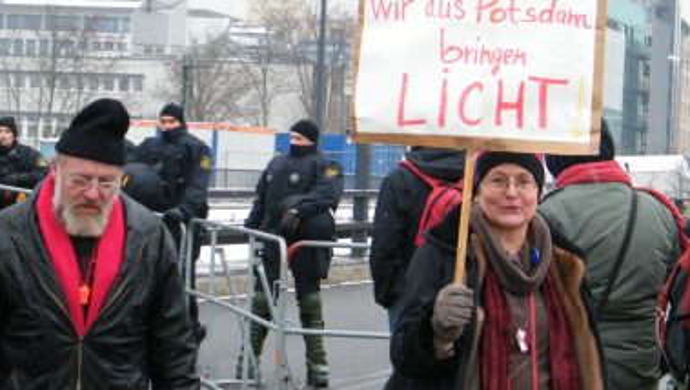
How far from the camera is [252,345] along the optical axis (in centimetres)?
1087

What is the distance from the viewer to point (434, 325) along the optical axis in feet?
14.3

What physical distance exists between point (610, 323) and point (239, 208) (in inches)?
1233

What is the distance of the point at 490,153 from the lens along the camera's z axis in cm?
487

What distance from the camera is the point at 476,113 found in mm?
4842

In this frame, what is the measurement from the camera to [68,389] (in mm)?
4745

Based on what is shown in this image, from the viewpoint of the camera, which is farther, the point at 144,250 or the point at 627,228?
the point at 627,228

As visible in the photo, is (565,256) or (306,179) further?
(306,179)

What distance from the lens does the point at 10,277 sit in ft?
15.6

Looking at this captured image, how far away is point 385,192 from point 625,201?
252 centimetres

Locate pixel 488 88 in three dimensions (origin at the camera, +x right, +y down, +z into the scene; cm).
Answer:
(44, -33, 484)

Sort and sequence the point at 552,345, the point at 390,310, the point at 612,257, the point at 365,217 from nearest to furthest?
the point at 552,345 → the point at 612,257 → the point at 390,310 → the point at 365,217

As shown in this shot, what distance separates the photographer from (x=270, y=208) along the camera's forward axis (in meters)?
11.9

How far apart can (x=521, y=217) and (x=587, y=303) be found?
321 millimetres

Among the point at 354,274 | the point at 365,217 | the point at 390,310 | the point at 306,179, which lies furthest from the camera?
the point at 365,217

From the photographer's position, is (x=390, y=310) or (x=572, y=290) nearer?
(x=572, y=290)

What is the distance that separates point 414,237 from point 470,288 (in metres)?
3.76

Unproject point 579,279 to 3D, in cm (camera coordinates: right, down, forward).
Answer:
(70, 25, 466)

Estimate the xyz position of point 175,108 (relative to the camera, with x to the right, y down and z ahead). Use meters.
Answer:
(-1.30, -0.67, 12.18)

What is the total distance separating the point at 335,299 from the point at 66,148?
41.5 ft

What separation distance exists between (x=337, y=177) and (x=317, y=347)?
1.38 metres

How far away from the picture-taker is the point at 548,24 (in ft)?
16.0

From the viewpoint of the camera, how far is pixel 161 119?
12343 millimetres
